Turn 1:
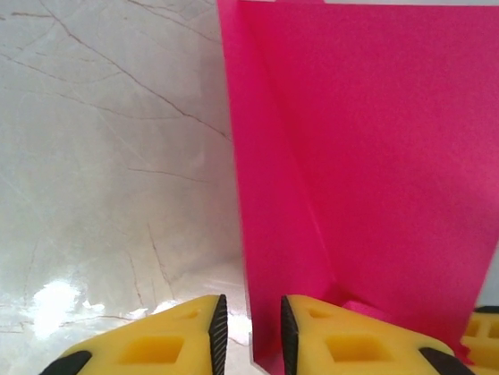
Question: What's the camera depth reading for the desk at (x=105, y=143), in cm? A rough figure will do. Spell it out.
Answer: eleven centimetres

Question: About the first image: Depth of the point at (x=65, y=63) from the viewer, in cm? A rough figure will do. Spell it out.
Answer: ten centimetres

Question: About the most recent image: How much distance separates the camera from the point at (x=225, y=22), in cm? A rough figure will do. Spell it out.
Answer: eleven centimetres

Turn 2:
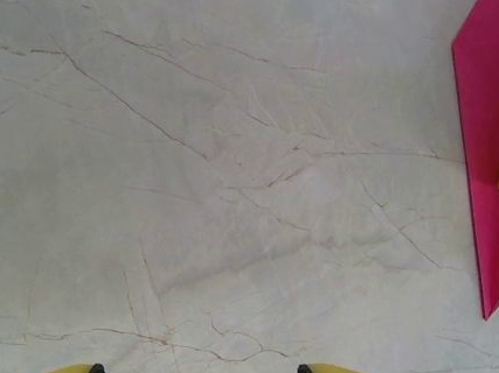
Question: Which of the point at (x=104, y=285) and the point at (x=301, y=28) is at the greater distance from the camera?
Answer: the point at (x=301, y=28)

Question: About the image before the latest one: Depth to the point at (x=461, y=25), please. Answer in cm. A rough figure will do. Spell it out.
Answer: nine centimetres

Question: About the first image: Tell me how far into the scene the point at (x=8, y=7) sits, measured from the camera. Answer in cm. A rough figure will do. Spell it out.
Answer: nine centimetres

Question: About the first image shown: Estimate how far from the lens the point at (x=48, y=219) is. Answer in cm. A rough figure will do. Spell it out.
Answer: ten centimetres

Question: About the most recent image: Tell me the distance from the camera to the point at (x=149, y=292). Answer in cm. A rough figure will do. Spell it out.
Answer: sixteen centimetres

